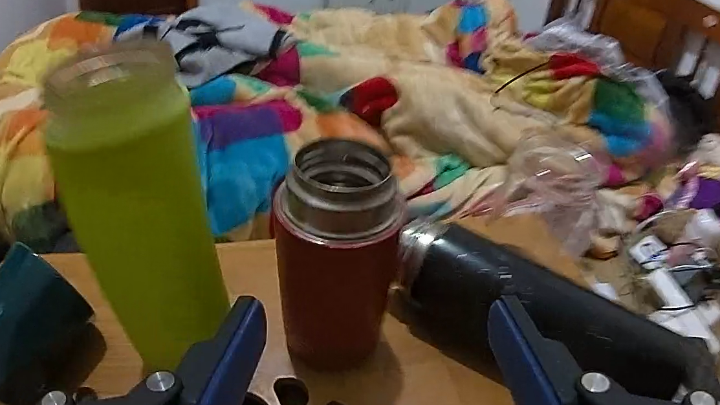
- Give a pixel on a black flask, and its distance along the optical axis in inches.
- [539, 307], 8.2 in
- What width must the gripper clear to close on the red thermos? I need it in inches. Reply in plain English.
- Maybe 2.2 in.
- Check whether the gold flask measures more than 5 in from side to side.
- There isn't a gold flask in this view.
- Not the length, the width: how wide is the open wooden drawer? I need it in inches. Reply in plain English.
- I can't answer that: there isn't an open wooden drawer in the photo.
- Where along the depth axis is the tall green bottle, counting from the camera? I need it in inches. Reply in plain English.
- About 4.7 in from the camera.
